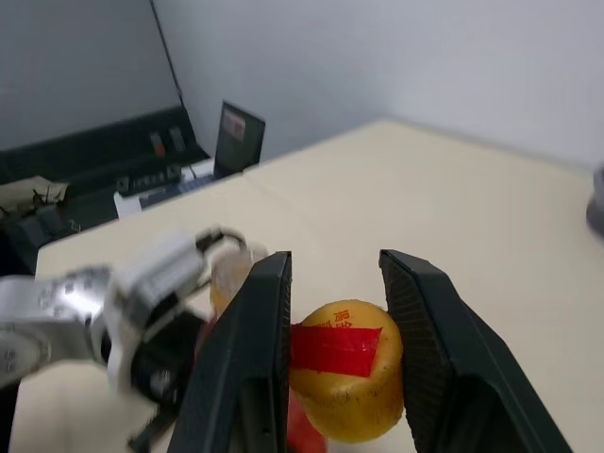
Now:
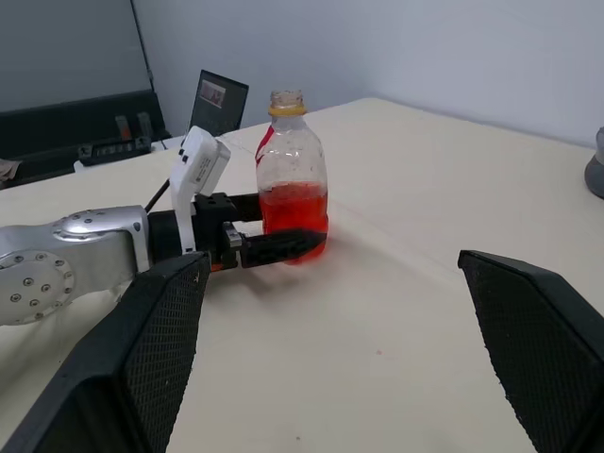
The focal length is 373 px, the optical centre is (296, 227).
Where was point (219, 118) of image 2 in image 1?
[241, 151]
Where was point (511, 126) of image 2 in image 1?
[520, 151]
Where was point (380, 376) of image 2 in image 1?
hidden
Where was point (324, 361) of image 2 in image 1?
hidden
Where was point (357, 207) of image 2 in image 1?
[363, 253]
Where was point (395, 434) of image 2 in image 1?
out of view
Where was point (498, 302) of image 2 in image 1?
on the gripper
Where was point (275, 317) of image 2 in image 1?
hidden
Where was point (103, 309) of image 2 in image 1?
hidden
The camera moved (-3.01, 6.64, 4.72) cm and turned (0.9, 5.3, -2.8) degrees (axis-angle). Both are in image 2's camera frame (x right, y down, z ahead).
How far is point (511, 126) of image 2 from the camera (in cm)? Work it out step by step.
Match in image 1: (520, 151)
Lens distortion: small
Without the rotation = (520, 151) rotated by (-0.9, -5.3, 2.8) degrees = (478, 170)
Parallax in y = 170 - 126 = 44 px
Pixels from centre = 170 - 227 = -57 px
Depth = (focal length * move down - pixels from centre * move ahead) / parallax = (373 * 6.64 - (-57) * 4.72) / 44 = (2476.72 - (-269.04)) / 44 = 2745.76 / 44 = 62.4 cm
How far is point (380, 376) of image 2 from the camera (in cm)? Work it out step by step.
Match in image 1: hidden, so can't triangulate
Depth ~ 23.8 cm
